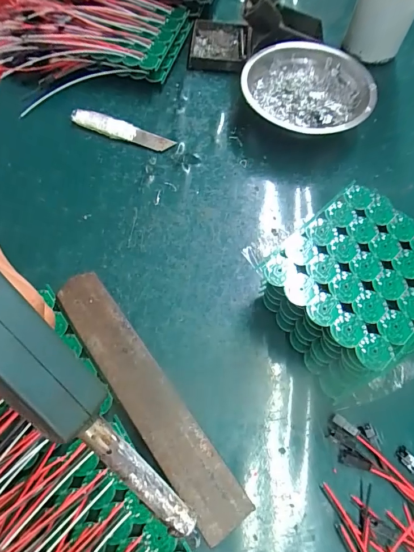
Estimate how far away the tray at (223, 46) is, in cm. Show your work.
Edges: (189, 46), (251, 46)
Physical size across the line of sight ≈ 6.9 cm
Size in the image = 251 − 189 = 62 px
Focal length ≈ 360 px
Depth = focal length × physical size / size in the image = 360 × 6.9 / 62 = 40.1 cm
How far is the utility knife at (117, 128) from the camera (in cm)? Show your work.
Edges: (71, 114), (171, 147)
Physical size across the line of sight ≈ 10.6 cm
Size in the image = √((171 − 71)² + (147 − 114)²) = 105 px
Depth = focal length × physical size / size in the image = 360 × 10.6 / 105 = 36.3 cm
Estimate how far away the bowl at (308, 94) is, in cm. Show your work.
Edges: (240, 88), (377, 88)
Physical size across the line of sight ≈ 13.7 cm
Size in the image = 377 − 240 = 137 px
Depth = focal length × physical size / size in the image = 360 × 13.7 / 137 = 36.0 cm
